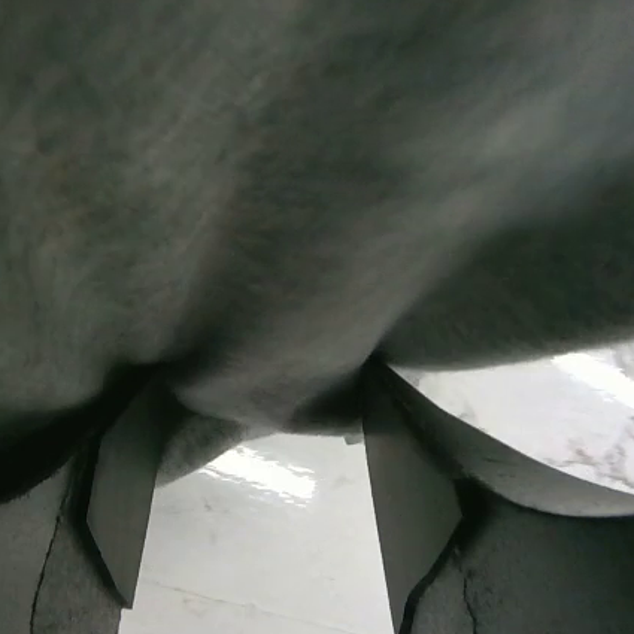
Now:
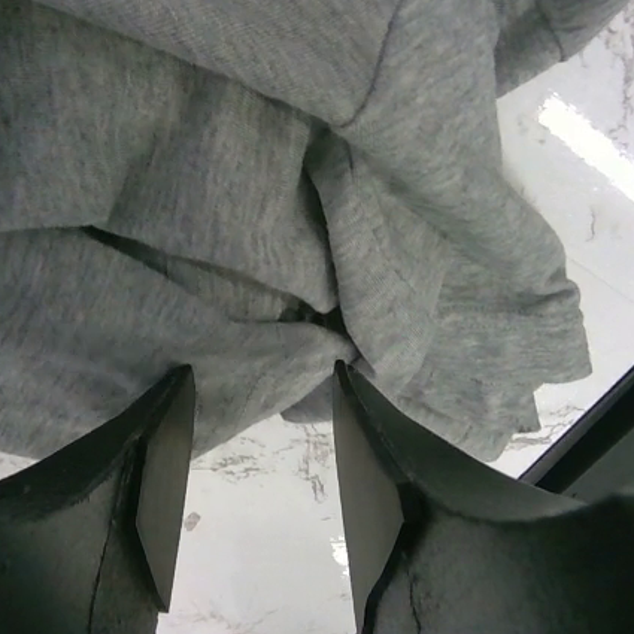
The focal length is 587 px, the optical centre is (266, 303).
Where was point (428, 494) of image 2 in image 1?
on the gripper
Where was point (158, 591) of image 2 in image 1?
on the gripper
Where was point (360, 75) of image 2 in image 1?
out of view
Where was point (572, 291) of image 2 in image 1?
out of view
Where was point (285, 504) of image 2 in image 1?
out of view
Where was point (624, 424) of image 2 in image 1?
out of view
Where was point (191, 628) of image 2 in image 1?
out of view
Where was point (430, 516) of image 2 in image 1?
on the gripper
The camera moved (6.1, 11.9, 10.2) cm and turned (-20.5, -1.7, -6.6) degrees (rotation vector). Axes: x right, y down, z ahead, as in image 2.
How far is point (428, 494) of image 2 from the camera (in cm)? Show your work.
In image 1: it moves with the camera, so can't triangulate
Depth by eye ≈ 6.9 cm
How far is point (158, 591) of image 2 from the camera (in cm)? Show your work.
In image 1: it moves with the camera, so can't triangulate
Depth by eye ≈ 10.0 cm
